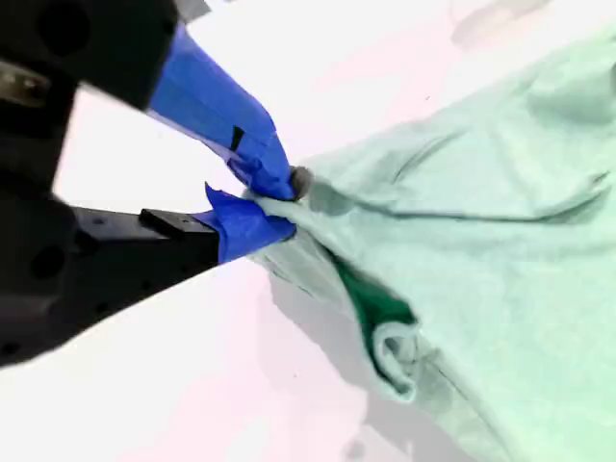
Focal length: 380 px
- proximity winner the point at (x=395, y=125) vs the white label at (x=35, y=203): not in frame
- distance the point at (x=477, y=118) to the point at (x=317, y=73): 13 cm
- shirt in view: yes
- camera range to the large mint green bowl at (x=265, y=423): large mint green bowl not visible
